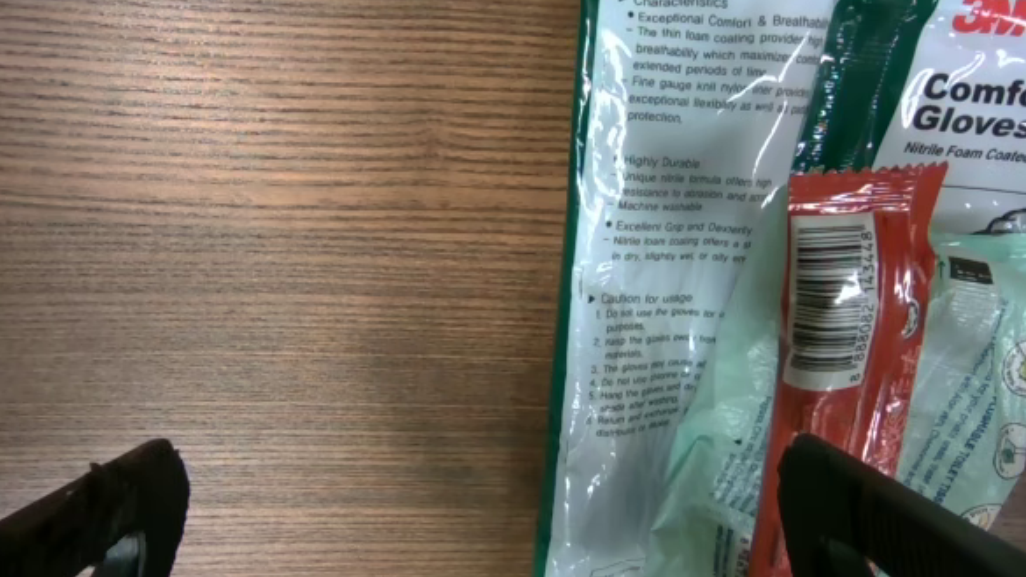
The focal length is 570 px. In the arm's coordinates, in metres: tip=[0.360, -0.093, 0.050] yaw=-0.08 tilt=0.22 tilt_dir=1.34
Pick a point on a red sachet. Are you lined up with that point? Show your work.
Red sachet: at (862, 253)
Where the gripper would land: (472, 345)
Error right in the image: about 0.065 m
Error up in the image: about 0.036 m
Image right, in the arm's axes = (cos(yaw), sin(yaw)) = (cos(-0.08), sin(-0.08)) = (0.997, -0.080)
Image up, in the arm's axes = (-sin(yaw), cos(yaw)) = (0.080, 0.997)
Move = error right * image right + error up * image up = 0.065 * (0.997, -0.080) + 0.036 * (0.080, 0.997) = (0.068, 0.031) m
Target = tip + move = (0.360, -0.093) + (0.068, 0.031) = (0.428, -0.062) m
Length of the move = sqrt(0.068^2 + 0.031^2) = 0.075 m
Lined up (within 0.02 m)? 0.075 >= 0.02, so no
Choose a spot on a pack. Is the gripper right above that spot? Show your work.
Pack: at (702, 23)
Where the gripper would land: (472, 345)
Error right in the image: about 0.049 m
Error up in the image: about 0.079 m
Image right, in the arm's axes = (cos(yaw), sin(yaw)) = (cos(-0.08), sin(-0.08)) = (0.997, -0.080)
Image up, in the arm's axes = (-sin(yaw), cos(yaw)) = (0.080, 0.997)
Move = error right * image right + error up * image up = 0.049 * (0.997, -0.080) + 0.079 * (0.080, 0.997) = (0.055, 0.075) m
Target = tip + move = (0.360, -0.093) + (0.055, 0.075) = (0.415, -0.018) m
Length of the move = sqrt(0.055^2 + 0.075^2) = 0.093 m
Lined up (within 0.02 m)? 0.093 >= 0.02, so no
